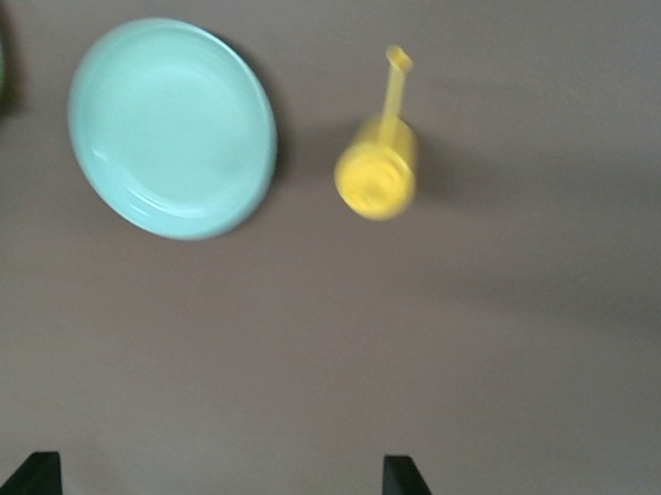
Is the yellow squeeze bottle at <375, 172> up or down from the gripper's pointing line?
up
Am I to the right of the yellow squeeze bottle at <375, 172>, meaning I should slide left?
no
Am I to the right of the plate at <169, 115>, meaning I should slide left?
yes
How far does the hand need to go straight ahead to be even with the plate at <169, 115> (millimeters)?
~379 millimeters
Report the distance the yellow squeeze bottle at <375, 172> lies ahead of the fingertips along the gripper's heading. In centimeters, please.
~20.1 centimeters
